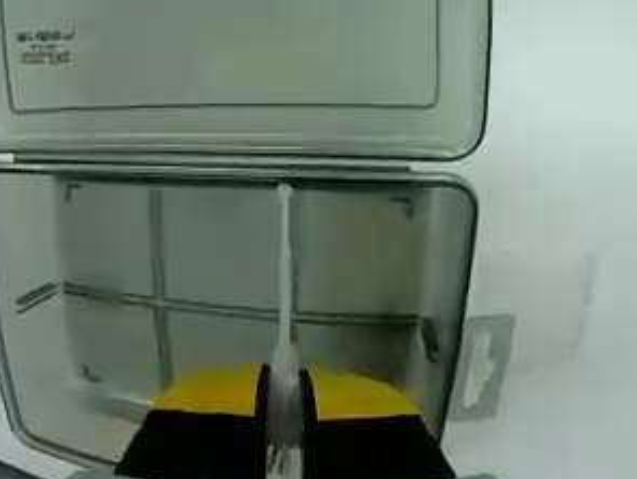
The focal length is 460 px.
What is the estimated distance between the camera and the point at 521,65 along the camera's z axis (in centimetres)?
14.9

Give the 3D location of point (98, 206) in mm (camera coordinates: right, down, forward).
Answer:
(-89, -11, 169)

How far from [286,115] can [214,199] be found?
5.5 centimetres

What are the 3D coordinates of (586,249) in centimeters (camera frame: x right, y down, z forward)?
(10.9, 0.8, 16.2)

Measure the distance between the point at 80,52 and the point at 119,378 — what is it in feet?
0.469

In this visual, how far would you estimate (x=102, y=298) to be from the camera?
0.589 ft

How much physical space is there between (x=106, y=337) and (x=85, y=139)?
97mm

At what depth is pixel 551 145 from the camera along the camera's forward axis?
0.154 metres

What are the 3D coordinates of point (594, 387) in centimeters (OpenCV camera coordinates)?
(12.9, 7.4, 17.6)

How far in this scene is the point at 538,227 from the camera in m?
0.162

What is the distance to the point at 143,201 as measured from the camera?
167 mm

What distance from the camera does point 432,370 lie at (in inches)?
5.67

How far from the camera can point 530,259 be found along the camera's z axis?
16.5 cm

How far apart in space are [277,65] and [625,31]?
0.145 meters

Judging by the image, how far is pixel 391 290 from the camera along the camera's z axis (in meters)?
0.169

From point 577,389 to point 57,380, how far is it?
234 millimetres

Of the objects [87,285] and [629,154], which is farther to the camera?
[87,285]

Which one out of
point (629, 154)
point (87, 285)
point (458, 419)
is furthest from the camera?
point (87, 285)

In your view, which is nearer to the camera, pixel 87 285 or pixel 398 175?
pixel 398 175

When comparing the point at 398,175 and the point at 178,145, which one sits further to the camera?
the point at 398,175

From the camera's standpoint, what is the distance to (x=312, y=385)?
104mm

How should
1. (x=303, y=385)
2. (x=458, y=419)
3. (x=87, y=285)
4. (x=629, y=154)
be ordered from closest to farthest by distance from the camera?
(x=303, y=385) → (x=458, y=419) → (x=629, y=154) → (x=87, y=285)

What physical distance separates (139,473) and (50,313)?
139 mm
